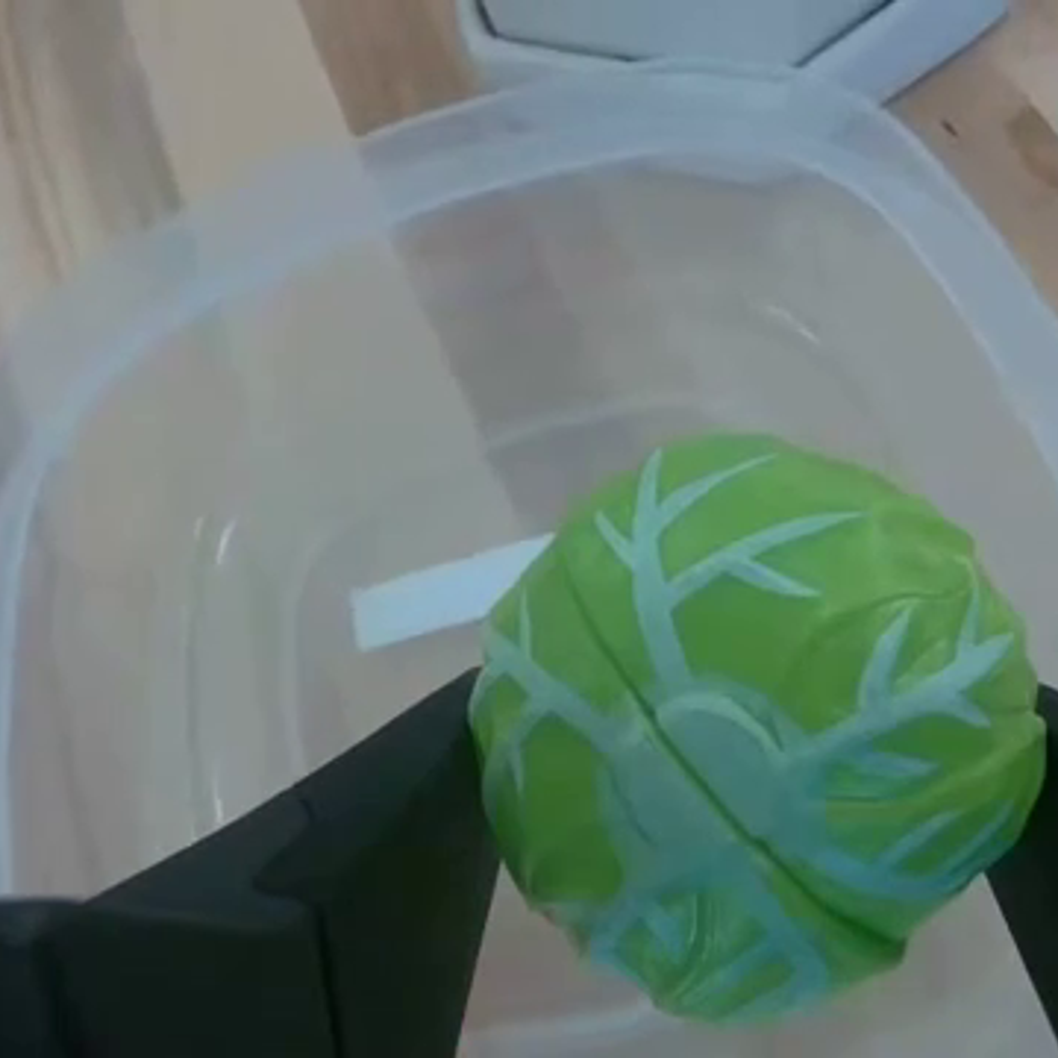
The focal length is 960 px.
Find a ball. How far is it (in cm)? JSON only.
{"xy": [536, 765], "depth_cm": 8.0}
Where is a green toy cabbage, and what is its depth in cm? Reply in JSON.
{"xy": [756, 721], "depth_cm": 7.3}
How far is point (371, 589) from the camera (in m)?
0.180
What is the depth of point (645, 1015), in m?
0.148
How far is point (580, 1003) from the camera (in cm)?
15.0
